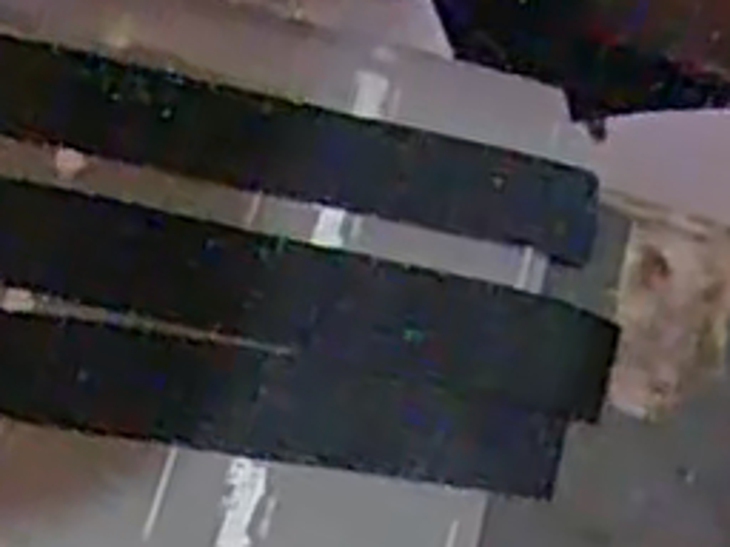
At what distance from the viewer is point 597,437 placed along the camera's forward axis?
0.376 meters

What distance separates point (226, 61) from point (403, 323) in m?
0.078

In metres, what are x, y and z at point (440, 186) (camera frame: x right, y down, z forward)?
(0.017, -0.020, 0.390)

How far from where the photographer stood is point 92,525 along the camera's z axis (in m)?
0.353

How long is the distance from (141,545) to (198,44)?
123 millimetres

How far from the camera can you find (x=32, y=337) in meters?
0.367

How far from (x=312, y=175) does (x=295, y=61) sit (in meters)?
0.033

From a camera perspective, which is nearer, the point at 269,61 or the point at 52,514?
the point at 52,514

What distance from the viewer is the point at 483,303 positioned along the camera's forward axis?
381 mm

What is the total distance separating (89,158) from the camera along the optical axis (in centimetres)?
38.3

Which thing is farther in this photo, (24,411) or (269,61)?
(269,61)

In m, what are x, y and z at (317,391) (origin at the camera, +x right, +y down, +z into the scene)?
(-0.011, 0.026, 0.370)

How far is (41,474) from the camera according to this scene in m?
0.355

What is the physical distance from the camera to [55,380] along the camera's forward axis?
14.33 inches

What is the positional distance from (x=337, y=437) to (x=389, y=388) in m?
0.016

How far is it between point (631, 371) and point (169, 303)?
0.105 m

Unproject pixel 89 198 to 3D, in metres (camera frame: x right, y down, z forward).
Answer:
(-0.064, -0.018, 0.379)

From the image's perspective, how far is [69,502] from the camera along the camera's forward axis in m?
0.354

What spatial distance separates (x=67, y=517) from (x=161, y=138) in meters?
0.093

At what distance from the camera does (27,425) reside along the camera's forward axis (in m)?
0.358
